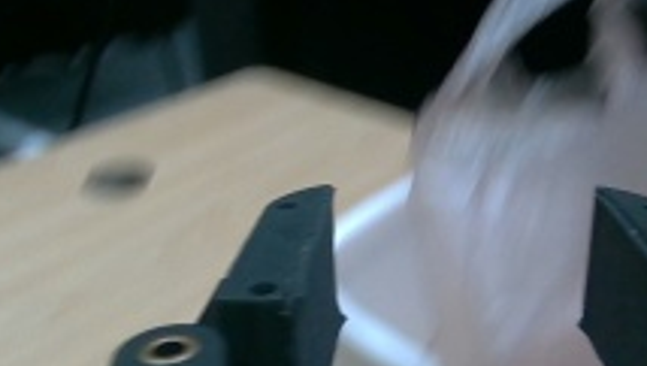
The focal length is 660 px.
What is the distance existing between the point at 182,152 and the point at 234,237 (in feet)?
0.451

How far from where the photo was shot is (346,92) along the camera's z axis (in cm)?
156.4

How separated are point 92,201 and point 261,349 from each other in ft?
1.479

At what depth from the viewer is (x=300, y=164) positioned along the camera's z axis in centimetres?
55.7

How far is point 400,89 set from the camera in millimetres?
1454

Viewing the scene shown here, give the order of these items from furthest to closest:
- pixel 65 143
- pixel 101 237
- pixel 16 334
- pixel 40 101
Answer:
pixel 40 101
pixel 65 143
pixel 101 237
pixel 16 334

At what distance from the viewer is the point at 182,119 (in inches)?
24.72

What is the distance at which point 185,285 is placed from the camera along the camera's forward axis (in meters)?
0.414

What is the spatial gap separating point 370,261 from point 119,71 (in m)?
2.367

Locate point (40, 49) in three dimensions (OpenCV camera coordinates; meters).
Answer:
(-0.909, -0.428, 2.317)

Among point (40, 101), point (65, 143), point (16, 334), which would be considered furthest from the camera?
point (40, 101)

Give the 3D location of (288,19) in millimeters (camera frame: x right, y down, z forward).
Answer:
(-75, -382, 1608)

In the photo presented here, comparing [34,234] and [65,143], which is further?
[65,143]

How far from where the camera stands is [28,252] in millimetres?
441

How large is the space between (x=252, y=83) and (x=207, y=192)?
0.749 ft

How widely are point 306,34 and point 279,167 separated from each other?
42.78 inches

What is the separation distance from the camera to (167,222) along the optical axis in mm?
478

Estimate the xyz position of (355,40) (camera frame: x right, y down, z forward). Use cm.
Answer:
(7.6, -31.5, 149.8)

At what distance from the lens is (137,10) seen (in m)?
2.467

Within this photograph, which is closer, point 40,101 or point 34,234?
point 34,234

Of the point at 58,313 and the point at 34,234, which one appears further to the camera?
the point at 34,234

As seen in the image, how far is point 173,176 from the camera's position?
0.533 meters

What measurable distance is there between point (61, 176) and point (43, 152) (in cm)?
4.8
